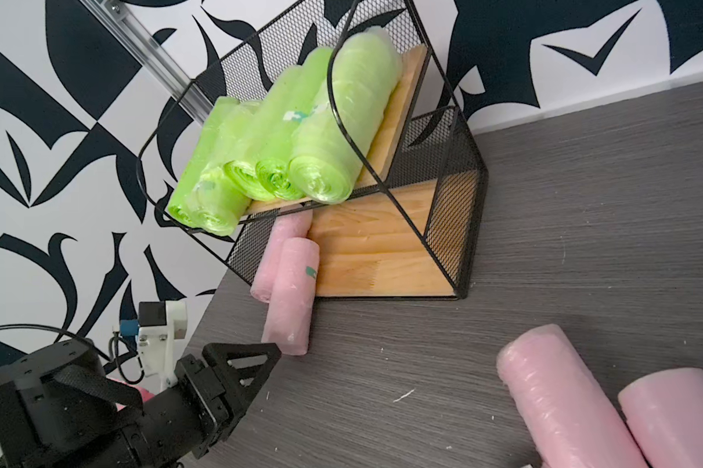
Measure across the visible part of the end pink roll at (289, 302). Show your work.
Physical size ≈ 13.8 cm
Opposite edges: (283, 353), (299, 238)
Size in pixels = √((299 − 283)² + (353 − 238)²) = 116 px
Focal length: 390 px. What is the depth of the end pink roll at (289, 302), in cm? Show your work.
Depth = focal length × physical size / size in pixels = 390 × 13.8 / 116 = 46.4 cm
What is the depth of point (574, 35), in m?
0.408
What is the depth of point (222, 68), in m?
0.645
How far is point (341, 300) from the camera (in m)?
0.498
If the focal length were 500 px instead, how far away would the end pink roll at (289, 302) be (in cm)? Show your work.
Depth = focal length × physical size / size in pixels = 500 × 13.8 / 116 = 59.5 cm
